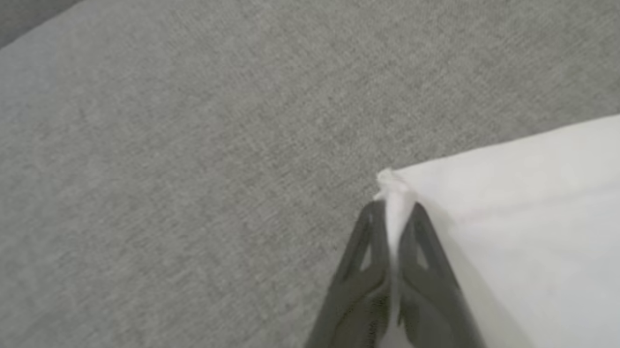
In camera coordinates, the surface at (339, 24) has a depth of 13 cm.
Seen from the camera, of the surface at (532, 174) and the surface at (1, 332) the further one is the surface at (1, 332).
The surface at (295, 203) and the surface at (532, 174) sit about 6 cm from each other.
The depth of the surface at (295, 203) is 11 cm.
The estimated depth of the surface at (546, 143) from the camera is 10 cm.
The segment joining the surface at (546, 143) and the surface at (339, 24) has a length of 7 cm.
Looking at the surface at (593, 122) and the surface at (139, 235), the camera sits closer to the surface at (593, 122).
